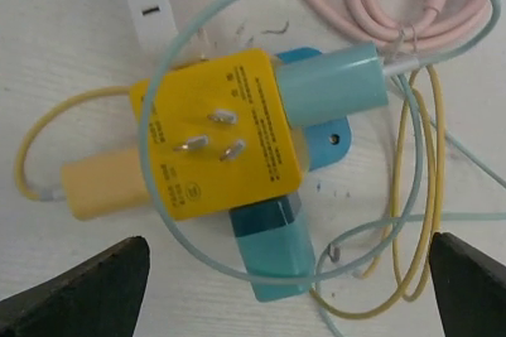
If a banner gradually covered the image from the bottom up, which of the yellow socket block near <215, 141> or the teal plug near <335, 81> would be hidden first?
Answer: the yellow socket block
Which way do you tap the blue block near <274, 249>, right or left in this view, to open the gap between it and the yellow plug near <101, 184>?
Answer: right
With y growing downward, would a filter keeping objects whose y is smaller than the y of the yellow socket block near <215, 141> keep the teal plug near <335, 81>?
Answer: yes
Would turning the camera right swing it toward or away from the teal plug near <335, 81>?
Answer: toward
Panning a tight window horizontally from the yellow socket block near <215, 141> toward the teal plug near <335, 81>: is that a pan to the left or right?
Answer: right
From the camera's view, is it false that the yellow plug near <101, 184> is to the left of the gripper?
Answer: no
